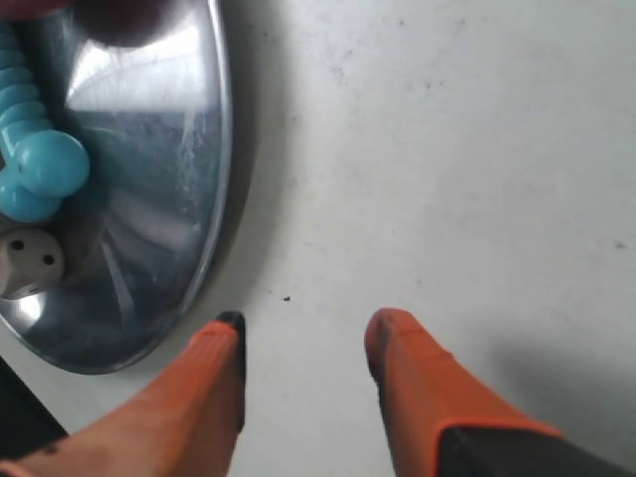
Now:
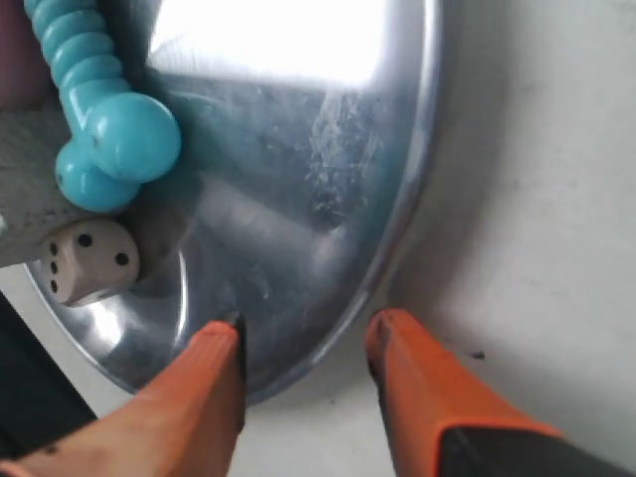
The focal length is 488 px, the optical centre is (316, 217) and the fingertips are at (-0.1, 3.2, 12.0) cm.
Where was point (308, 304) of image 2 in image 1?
[181, 282]
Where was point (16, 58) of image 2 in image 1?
out of view
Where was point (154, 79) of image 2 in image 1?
[71, 117]
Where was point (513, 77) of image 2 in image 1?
[286, 112]
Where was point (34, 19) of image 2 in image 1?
out of view
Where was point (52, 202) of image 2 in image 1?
out of view
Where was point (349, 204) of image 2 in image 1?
[202, 207]
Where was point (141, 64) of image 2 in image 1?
[61, 106]
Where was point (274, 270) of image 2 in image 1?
[159, 260]
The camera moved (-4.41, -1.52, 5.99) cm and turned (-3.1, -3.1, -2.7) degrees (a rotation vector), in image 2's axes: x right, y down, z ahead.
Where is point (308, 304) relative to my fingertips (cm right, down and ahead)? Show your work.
Same point in image 1: (181, 282)
Lens distortion: small
Corrected for the turn = (181, 282) rotated by (3.1, 3.1, 2.7) degrees = (207, 249)
Shift in x = 207 − 308 = -101 px
Pixels from centre = 207 − 316 = -109 px
Depth = (focal length × move right − pixels from centre × move ahead) / shift = (488 × (-4.41) − (-109) × 5.99) / (-101) = (-2152.08 − (-652.91)) / (-101) = -1499.17 / (-101) = 14.8 cm
Right of the camera = (x − centre x) × depth / focal length = (308 − 316) × 14.8 / 488 = -0.2 cm
Down from the camera = (y − centre y) × depth / focal length = (304 − 217) × 14.8 / 488 = 2.6 cm
Offset = (right, down, depth) − fingertips = (-0.2, 2.6, 14.8) − (-0.1, 3.2, 12.0) = (-0.1, -0.6, 2.8) cm
Between the fingers? no
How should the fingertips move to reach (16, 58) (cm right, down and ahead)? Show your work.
Same point in image 1: out of view, so can't triangulate
Depth by eye ≈ 18.8 cm
Right of the camera ≈ -11.4 cm
Down from the camera ≈ -6.1 cm
Offset = (right, down, depth) − fingertips = (-11.4, -6.1, 18.8) − (-0.1, 3.2, 12.0) = (-11.3, -9.3, 6.8) cm
Between the fingers? no
